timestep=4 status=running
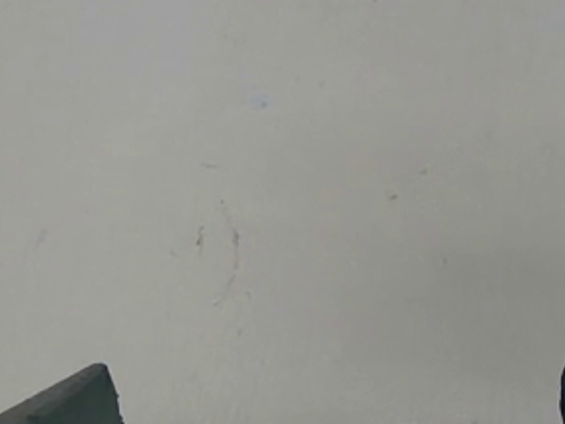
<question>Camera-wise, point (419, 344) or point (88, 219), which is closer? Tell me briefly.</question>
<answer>point (419, 344)</answer>
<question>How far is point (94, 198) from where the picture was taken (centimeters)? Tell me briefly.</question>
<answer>36.1 centimetres from the camera.</answer>
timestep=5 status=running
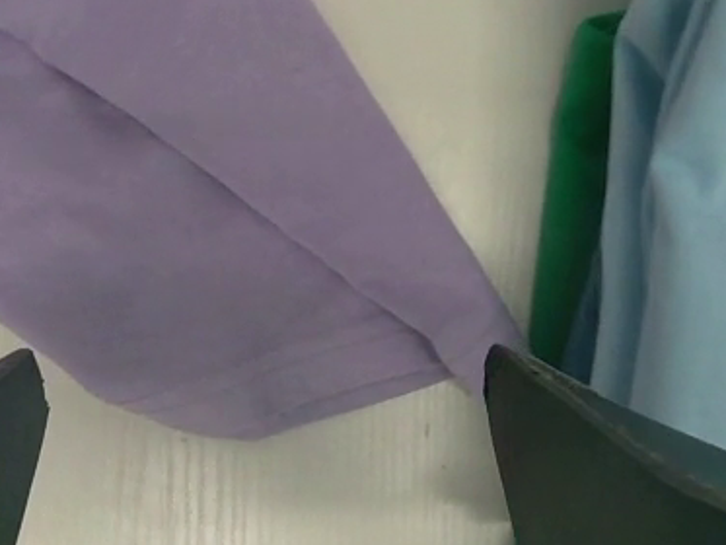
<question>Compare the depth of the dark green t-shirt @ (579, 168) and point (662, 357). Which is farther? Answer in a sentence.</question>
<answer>That's the dark green t-shirt @ (579, 168).</answer>
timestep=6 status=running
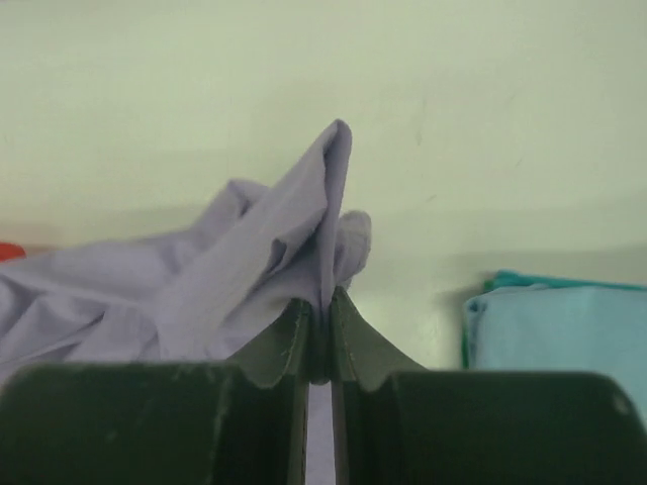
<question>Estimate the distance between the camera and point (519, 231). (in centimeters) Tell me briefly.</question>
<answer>Estimated at 39.2 centimetres.</answer>
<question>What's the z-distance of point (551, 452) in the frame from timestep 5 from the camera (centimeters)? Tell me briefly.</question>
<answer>Looks like 11.8 centimetres.</answer>
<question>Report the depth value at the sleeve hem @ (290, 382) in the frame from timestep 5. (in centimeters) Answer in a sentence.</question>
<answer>Its depth is about 25.0 centimetres.</answer>
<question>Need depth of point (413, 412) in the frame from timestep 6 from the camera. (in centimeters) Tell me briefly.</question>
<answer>3.0 centimetres, roughly.</answer>
